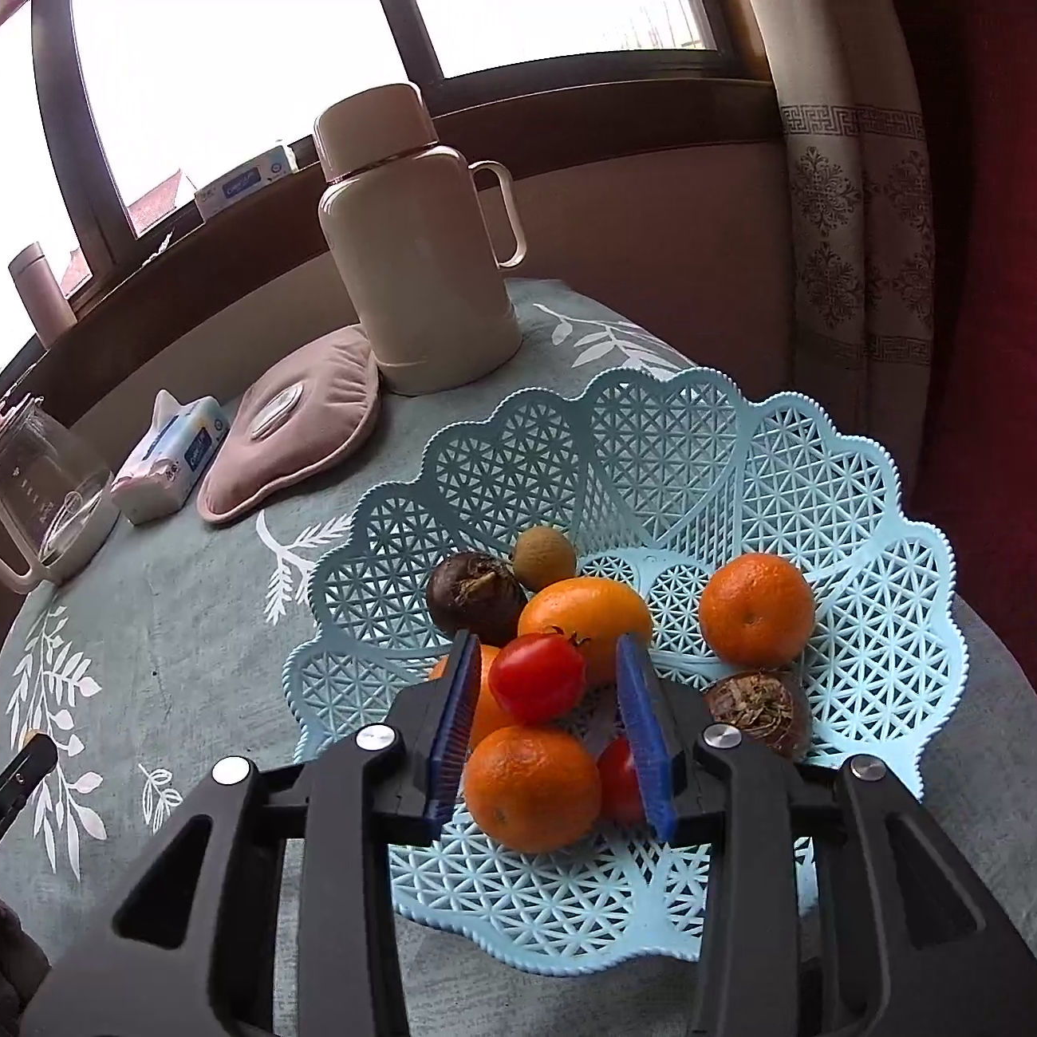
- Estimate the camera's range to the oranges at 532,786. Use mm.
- ~112 millimeters
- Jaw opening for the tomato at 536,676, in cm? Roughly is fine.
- ~3 centimeters
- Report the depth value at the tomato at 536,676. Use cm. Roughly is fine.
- ~13 centimeters
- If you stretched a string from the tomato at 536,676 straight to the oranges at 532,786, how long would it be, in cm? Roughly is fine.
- ~3 centimeters
